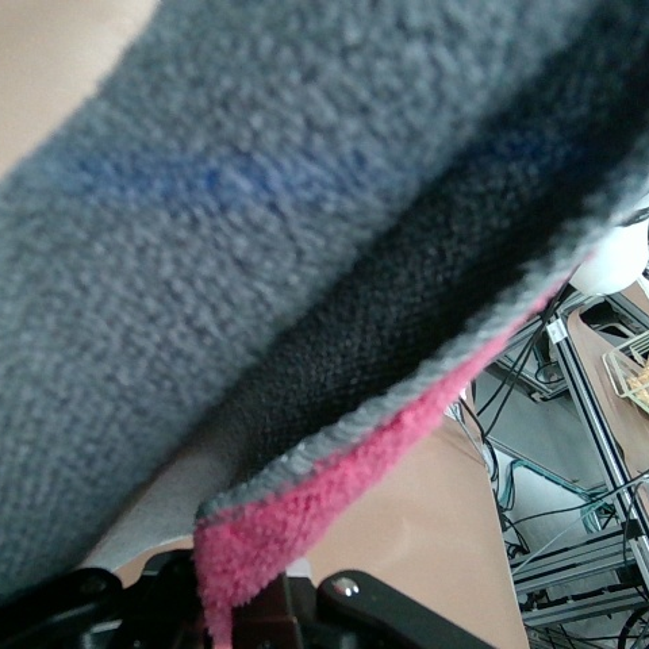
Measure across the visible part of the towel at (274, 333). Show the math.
Real span ≈ 6.5 cm
Edges: (55, 134), (402, 450)
Apparent span = √((402 - 55)² + (450 - 134)²) = 469 px
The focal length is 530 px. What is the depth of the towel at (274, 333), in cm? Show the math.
Distance = focal length × real span / apparent span = 530 × 6.5 / 469 = 7.3 cm
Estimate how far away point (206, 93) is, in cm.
5.8
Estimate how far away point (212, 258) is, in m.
0.065
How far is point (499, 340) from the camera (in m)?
0.070
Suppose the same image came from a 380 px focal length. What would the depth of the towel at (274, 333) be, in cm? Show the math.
Distance = focal length × real span / apparent span = 380 × 6.5 / 469 = 5.3 cm
